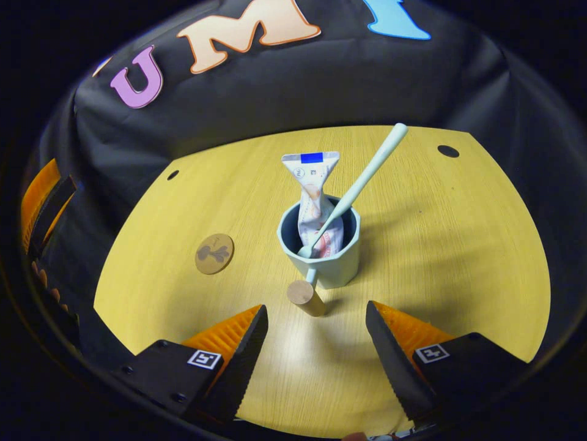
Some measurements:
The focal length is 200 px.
The handle at (x=306, y=296) is how far from the camera (cm)? Number only. 13.4
is the point at (x=230, y=329) more distant from the lens than the point at (x=321, y=207) No.
Which sits further from the lens, the point at (x=414, y=188) or the point at (x=222, y=108)? point at (x=222, y=108)
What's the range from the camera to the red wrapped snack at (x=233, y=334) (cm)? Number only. Red wrapped snack not found.
